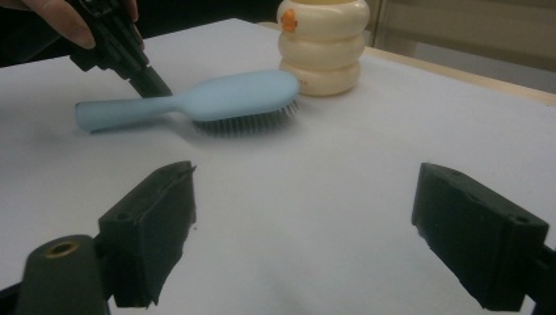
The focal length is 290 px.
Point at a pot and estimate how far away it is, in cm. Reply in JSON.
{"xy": [323, 46], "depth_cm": 30.5}
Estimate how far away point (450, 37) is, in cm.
148.3
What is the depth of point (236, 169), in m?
0.245
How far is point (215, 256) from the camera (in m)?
0.181
